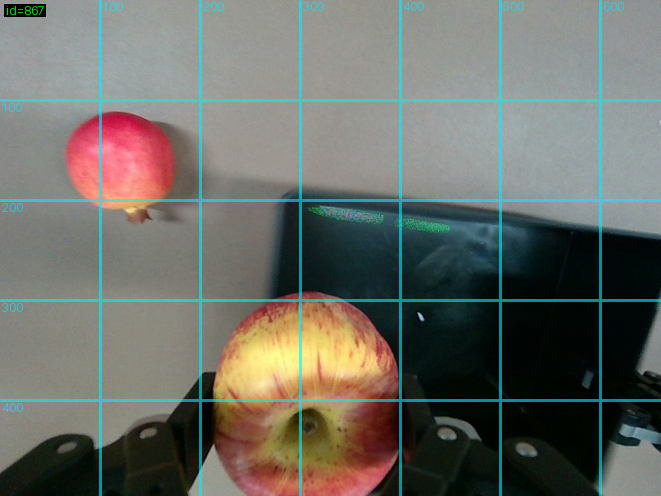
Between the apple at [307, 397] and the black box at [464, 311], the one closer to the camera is the apple.
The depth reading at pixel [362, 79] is 35 centimeters.
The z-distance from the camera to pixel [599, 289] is 39 centimeters.
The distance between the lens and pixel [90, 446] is 10 centimeters.
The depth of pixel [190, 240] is 38 centimeters.
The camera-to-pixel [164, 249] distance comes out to 38 centimeters.
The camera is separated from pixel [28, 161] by 35 centimeters.
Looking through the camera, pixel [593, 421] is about 38 centimeters away.
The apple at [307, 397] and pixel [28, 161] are 37 centimeters apart.
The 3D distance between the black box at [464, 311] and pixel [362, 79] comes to 25 centimeters.
